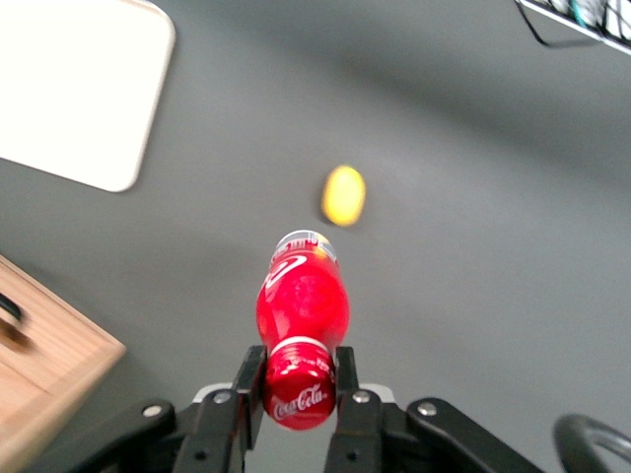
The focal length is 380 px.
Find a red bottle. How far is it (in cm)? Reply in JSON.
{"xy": [303, 301], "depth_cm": 17.1}
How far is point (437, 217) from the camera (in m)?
0.60
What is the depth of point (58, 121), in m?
0.54
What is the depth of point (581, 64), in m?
0.59
